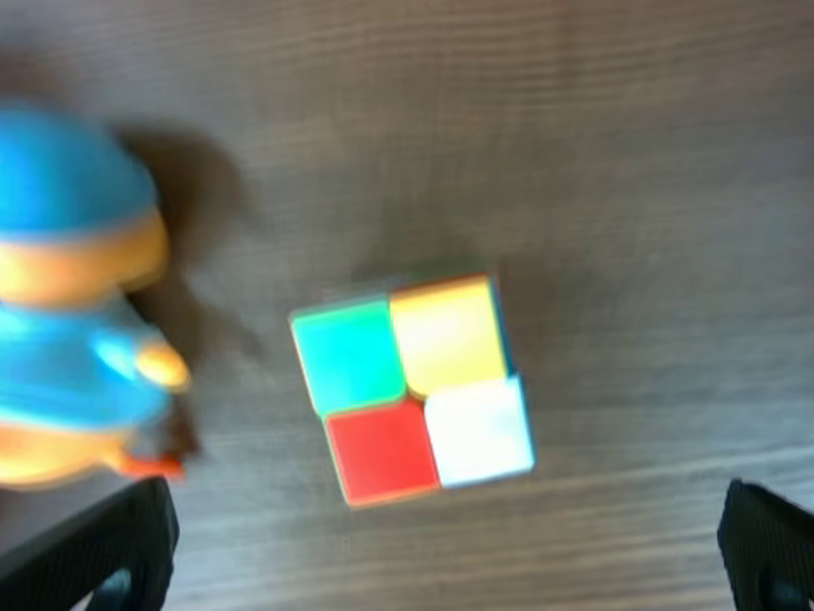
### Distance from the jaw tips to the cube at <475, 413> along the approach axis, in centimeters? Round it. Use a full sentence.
The along-axis distance from the fingertips to the cube at <475, 413> works out to 4 centimeters.

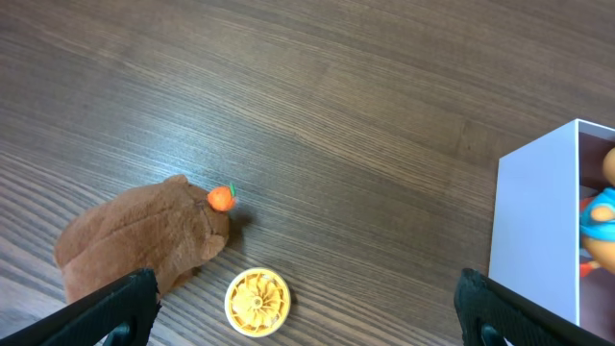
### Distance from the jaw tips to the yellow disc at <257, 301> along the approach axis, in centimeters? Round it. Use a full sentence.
The along-axis distance from the fingertips to the yellow disc at <257, 301> works out to 10 centimeters.

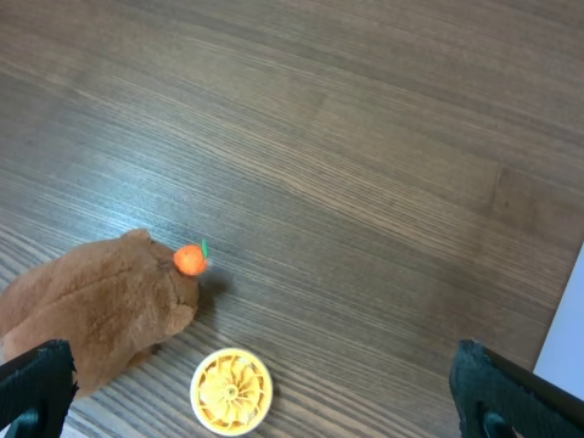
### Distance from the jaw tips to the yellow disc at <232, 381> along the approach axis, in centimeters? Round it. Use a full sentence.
The along-axis distance from the fingertips to the yellow disc at <232, 381> works out to 11 centimeters.

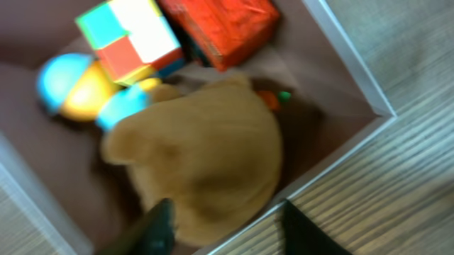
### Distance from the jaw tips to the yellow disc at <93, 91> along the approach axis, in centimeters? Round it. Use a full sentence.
The along-axis distance from the fingertips to the yellow disc at <93, 91> works out to 9 centimeters.

